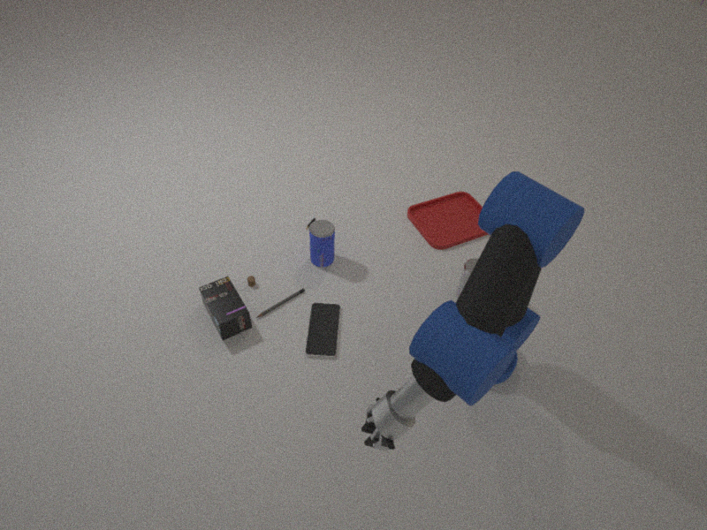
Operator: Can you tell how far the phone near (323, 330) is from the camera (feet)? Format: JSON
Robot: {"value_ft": 4.0}
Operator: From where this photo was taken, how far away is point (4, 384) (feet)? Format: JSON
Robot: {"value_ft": 3.6}
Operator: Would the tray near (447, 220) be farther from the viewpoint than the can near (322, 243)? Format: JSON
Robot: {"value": true}
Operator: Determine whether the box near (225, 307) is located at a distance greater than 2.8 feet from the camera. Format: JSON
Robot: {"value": true}
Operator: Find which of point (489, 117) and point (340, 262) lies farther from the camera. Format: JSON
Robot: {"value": "point (489, 117)"}
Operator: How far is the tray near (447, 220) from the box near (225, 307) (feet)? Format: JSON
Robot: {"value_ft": 2.3}
